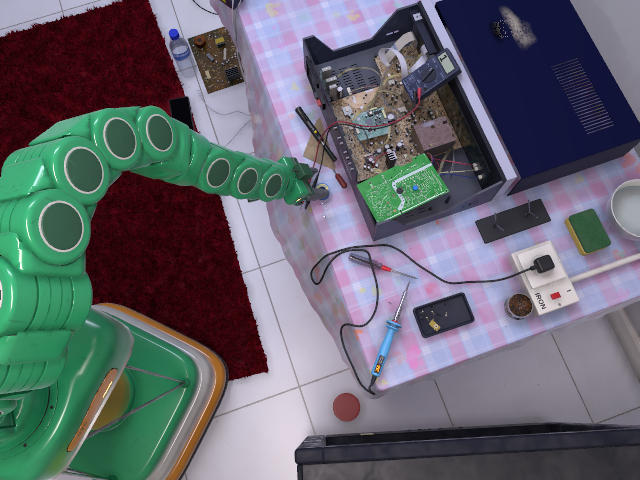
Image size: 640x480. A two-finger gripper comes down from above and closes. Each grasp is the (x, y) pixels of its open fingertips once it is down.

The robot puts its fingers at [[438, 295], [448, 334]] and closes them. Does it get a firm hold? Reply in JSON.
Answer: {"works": true}

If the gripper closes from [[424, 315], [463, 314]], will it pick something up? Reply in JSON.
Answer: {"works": false, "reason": "slips"}

